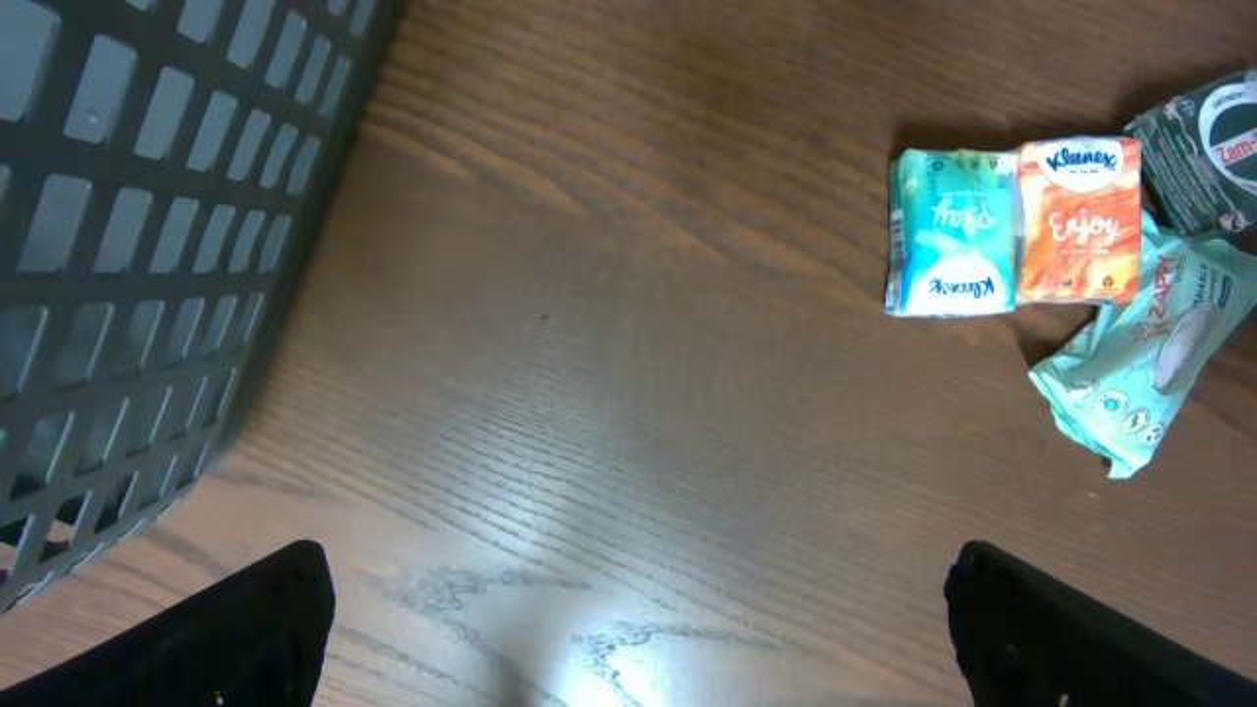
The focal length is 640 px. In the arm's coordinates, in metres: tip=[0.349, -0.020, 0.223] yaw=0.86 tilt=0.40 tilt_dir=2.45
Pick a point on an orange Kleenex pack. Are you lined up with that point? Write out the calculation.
Orange Kleenex pack: pixel (1081, 169)
Spot straight below the gripper: (636, 394)
Offset right in the picture ≈ 0.197 m
Offset up in the picture ≈ 0.107 m
Picture right, in the arm's axes = (cos(yaw), sin(yaw)) = (cos(0.86), sin(0.86)) = (0.652, 0.758)
Picture up, in the arm's axes = (-sin(yaw), cos(yaw)) = (-0.758, 0.652)
Move = offset right · picture right + offset up · picture up = 0.197 · (0.652, 0.758) + 0.107 · (-0.758, 0.652) = (0.047, 0.219) m
Goal = tip + move = (0.349, -0.020) + (0.047, 0.219) = (0.396, 0.199) m
Distance to move = √(0.047² + 0.219²) = 0.224 m
Lined up (within 0.02 m)? 0.224 ≥ 0.02, so no
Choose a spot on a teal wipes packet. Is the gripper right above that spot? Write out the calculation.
Teal wipes packet: pixel (1114, 383)
Spot straight below the gripper: (636, 394)
Offset right in the picture ≈ 0.214 m
Offset up in the picture ≈ 0.012 m
Picture right, in the arm's axes = (cos(yaw), sin(yaw)) = (cos(0.86), sin(0.86)) = (0.652, 0.758)
Picture up, in the arm's axes = (-sin(yaw), cos(yaw)) = (-0.758, 0.652)
Move = offset right · picture right + offset up · picture up = 0.214 · (0.652, 0.758) + 0.012 · (-0.758, 0.652) = (0.130, 0.170) m
Goal = tip + move = (0.349, -0.020) + (0.130, 0.170) = (0.479, 0.150) m
Distance to move = √(0.130² + 0.170²) = 0.214 m
Lined up (within 0.02 m)? 0.214 ≥ 0.02, so no
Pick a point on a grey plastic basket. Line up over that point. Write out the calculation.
Grey plastic basket: pixel (181, 101)
Spot straight below the gripper: (636, 394)
Offset right in the picture ≈ -0.132 m
Offset up in the picture ≈ 0.101 m
Picture right, in the arm's axes = (cos(yaw), sin(yaw)) = (cos(0.86), sin(0.86)) = (0.652, 0.758)
Picture up, in the arm's axes = (-sin(yaw), cos(yaw)) = (-0.758, 0.652)
Move = offset right · picture right + offset up · picture up = -0.132 · (0.652, 0.758) + 0.101 · (-0.758, 0.652) = (-0.163, -0.034) m
Goal = tip + move = (0.349, -0.020) + (-0.163, -0.034) = (0.186, -0.054) m
Distance to move = √((-0.163)² + (-0.034)²) = 0.167 m
Lined up before moving (within 0.02 m)? 0.167 ≥ 0.02, so no
